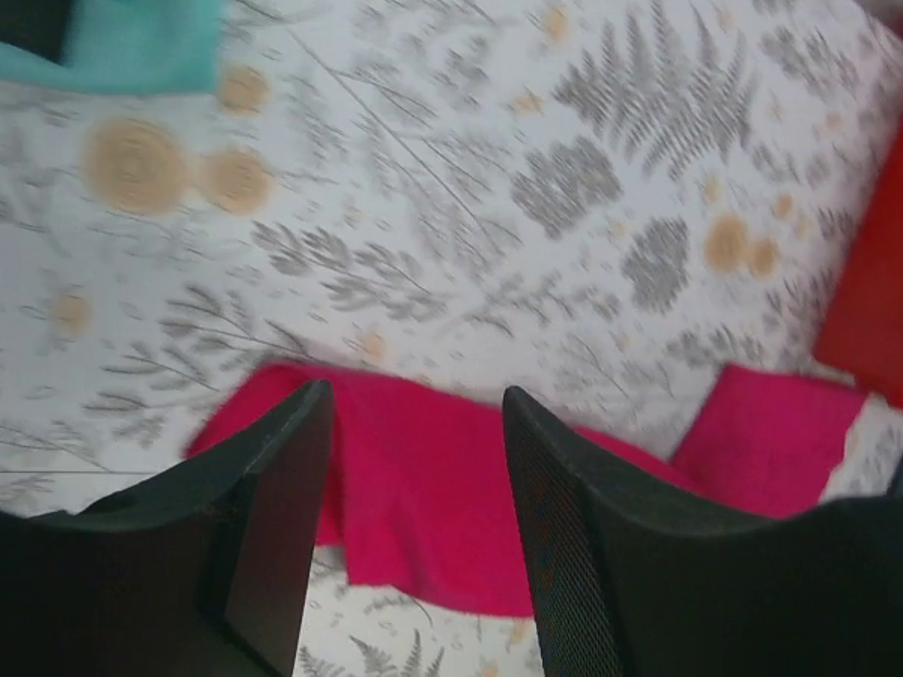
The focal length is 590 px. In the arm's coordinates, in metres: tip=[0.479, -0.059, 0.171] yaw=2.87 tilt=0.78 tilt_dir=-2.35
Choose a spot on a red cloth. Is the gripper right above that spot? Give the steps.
Red cloth: pixel (418, 503)
Going straight down, the gripper lands at: (281, 297)
Error right in the image: about 0.059 m
Error up in the image: about -0.108 m
Image right, in the arm's axes = (cos(yaw), sin(yaw)) = (cos(2.87), sin(2.87)) = (-0.963, 0.268)
Image up, in the arm's axes = (-sin(yaw), cos(yaw)) = (-0.268, -0.963)
Move = error right * image right + error up * image up = 0.059 * (-0.963, 0.268) + (-0.108) * (-0.268, -0.963) = (-0.028, 0.120) m
Goal = tip + move = (0.479, -0.059) + (-0.028, 0.120) = (0.451, 0.061) m
Distance to move = sqrt((-0.028)^2 + 0.120^2) = 0.123 m
Lined up (within 0.02 m)? 0.123 >= 0.02, so no
